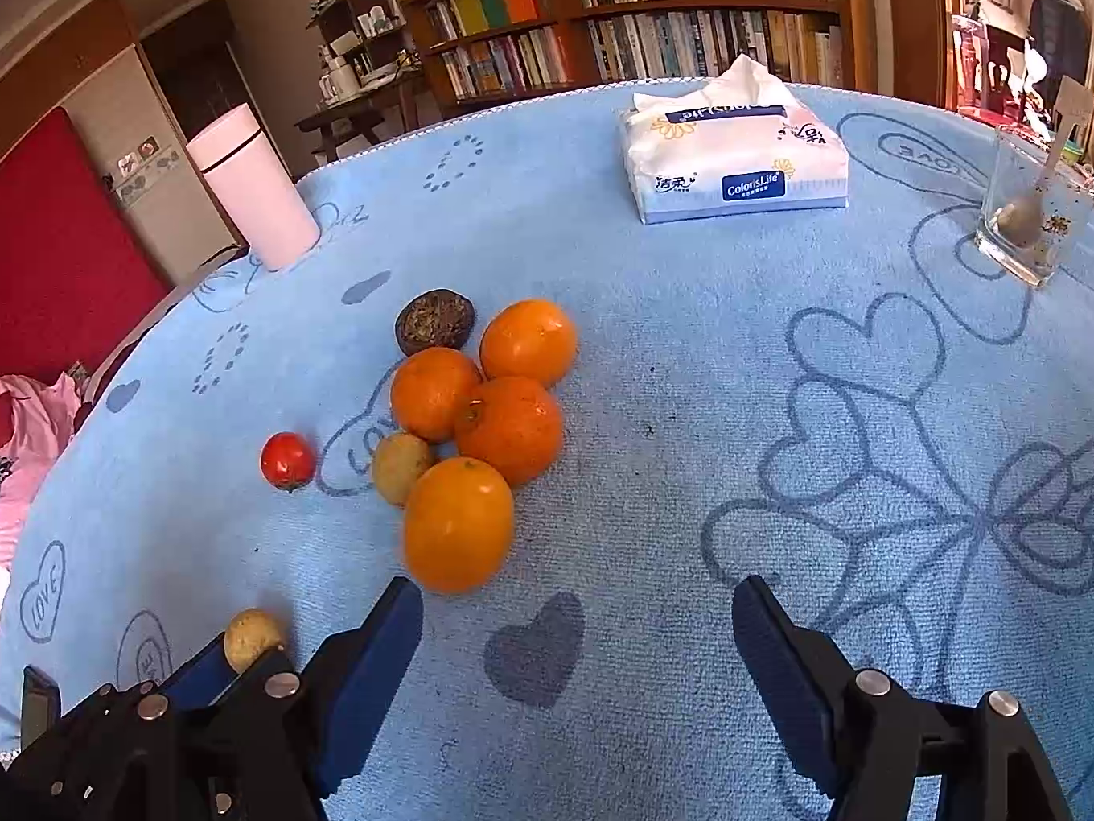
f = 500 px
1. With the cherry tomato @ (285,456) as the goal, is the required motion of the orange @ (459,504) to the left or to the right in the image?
left
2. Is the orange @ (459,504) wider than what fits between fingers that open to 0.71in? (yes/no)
Yes
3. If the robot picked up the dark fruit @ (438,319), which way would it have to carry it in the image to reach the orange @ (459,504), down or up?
down
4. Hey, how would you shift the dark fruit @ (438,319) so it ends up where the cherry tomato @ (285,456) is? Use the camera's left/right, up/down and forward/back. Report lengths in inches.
left: 2.6, down: 2.5, back: 0.8
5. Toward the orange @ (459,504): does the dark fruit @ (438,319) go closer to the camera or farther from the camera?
closer
